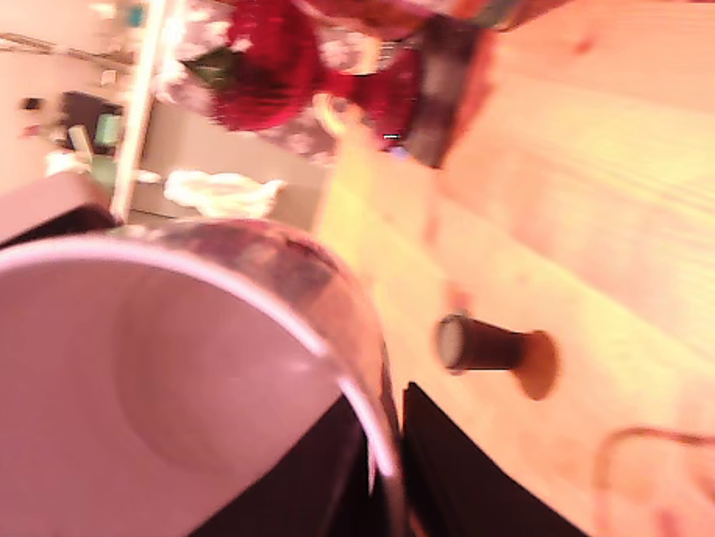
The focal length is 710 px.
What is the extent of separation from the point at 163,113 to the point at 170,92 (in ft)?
2.91

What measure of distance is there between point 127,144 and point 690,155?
165.8cm

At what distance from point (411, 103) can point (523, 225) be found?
0.21m

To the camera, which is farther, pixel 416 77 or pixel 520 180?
pixel 416 77

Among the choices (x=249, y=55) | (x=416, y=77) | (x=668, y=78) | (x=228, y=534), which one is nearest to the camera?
(x=228, y=534)

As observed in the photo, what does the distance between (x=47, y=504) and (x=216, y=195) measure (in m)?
1.70

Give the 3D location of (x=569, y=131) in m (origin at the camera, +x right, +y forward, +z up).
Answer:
(0.117, 0.390, 0.076)

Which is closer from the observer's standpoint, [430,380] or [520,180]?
[520,180]

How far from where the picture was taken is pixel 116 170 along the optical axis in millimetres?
1907

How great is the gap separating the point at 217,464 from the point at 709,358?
20.6 centimetres

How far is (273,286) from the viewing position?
0.326ft

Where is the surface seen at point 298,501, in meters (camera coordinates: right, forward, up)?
(-0.007, 0.088, -0.029)

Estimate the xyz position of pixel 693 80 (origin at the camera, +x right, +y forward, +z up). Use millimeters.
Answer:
(149, 312, 84)

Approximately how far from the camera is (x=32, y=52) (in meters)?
2.06

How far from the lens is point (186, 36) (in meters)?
0.90

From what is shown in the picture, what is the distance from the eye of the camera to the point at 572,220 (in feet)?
1.23

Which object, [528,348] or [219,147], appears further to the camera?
[219,147]

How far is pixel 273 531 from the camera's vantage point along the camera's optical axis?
0.08 m

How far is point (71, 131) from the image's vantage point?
209.9 centimetres

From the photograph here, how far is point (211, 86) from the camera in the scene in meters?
0.54

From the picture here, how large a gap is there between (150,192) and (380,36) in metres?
1.31

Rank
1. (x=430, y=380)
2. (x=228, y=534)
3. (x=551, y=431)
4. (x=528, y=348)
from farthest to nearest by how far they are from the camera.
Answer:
1. (x=430, y=380)
2. (x=528, y=348)
3. (x=551, y=431)
4. (x=228, y=534)

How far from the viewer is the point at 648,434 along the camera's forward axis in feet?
1.00
